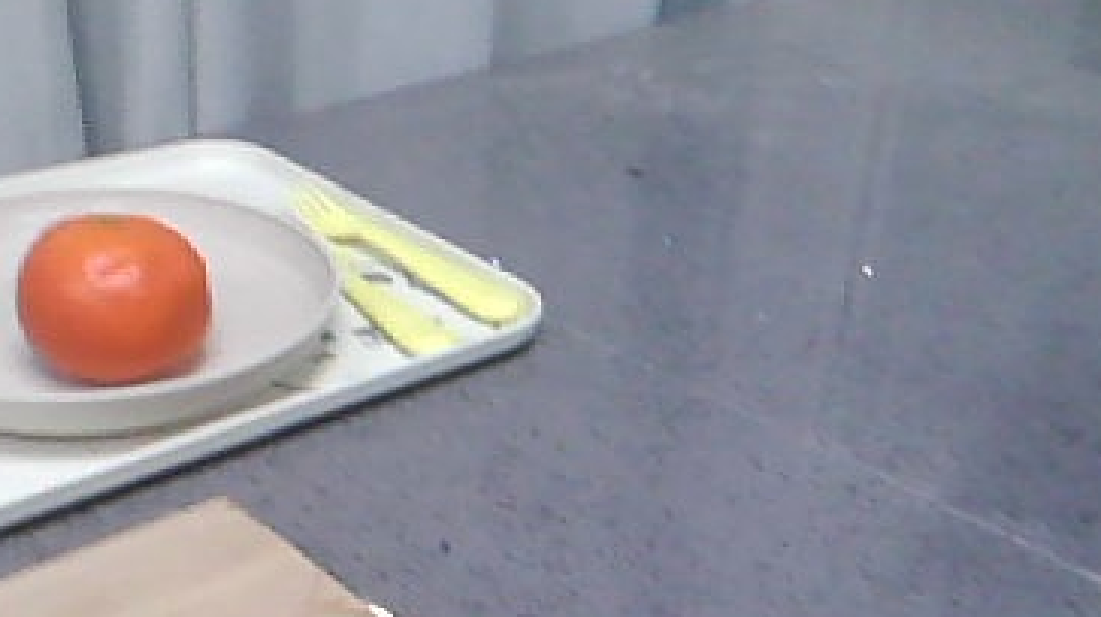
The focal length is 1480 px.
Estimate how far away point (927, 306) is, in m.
0.679
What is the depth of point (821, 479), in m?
0.543
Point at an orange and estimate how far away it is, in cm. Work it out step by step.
Location: (116, 313)
Endpoints: (19, 299), (210, 299)
Span in pixels = 210 - 19 = 191 px
True span ~ 6.8 cm
Depth = focal length * true span / span in pixels = 1480 * 6.8 / 191 = 52.7 cm
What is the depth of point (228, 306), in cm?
64.0
